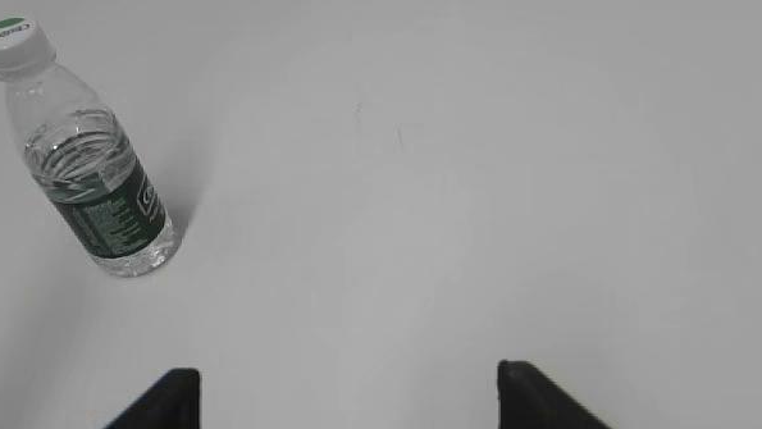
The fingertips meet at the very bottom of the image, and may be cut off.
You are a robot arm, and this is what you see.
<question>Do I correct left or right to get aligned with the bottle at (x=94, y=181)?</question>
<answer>Left for the bottle at (x=94, y=181).</answer>
